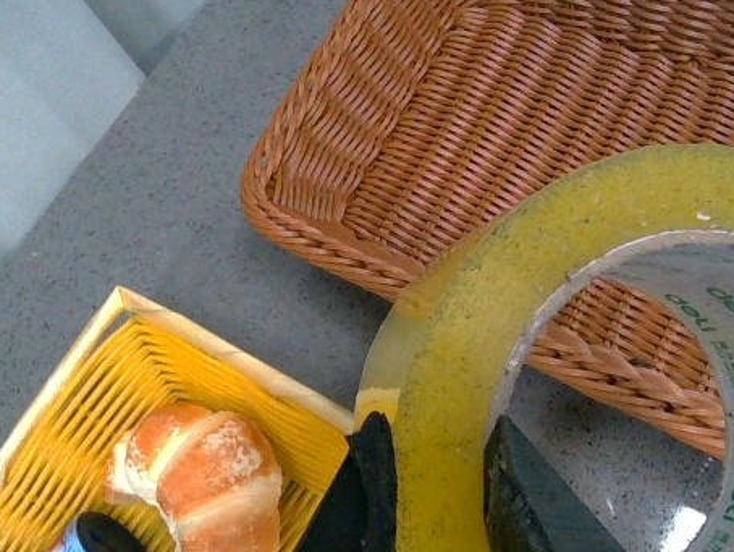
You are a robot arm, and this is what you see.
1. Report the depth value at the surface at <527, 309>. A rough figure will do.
About 10cm from the camera.
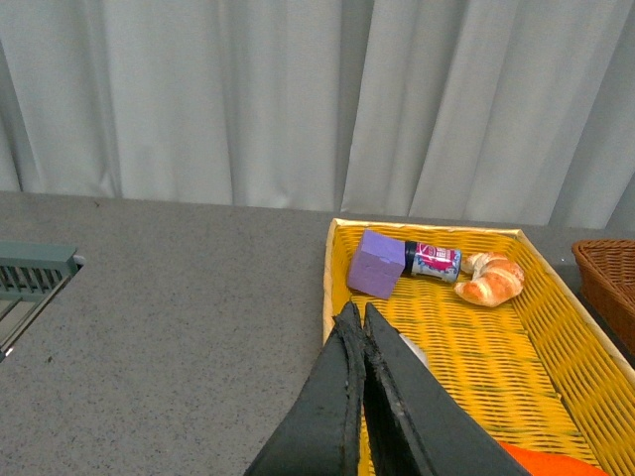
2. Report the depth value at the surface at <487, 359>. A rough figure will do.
About 45cm from the camera.
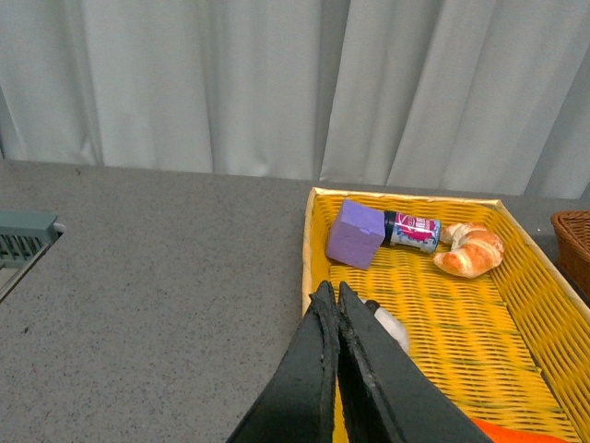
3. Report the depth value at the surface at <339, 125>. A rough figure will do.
About 61cm from the camera.
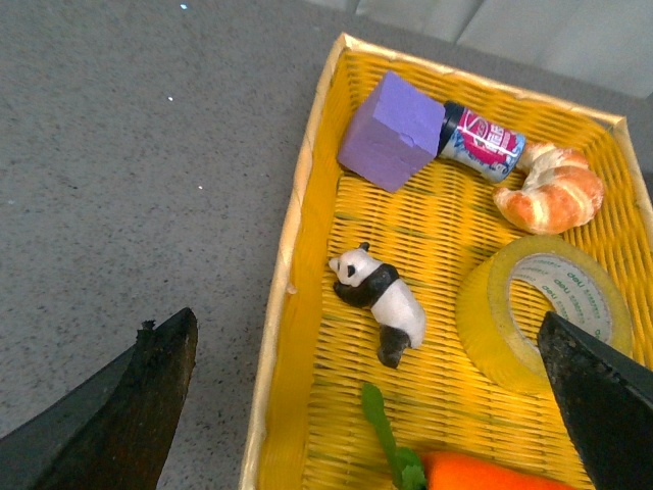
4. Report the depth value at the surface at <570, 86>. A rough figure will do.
About 50cm from the camera.
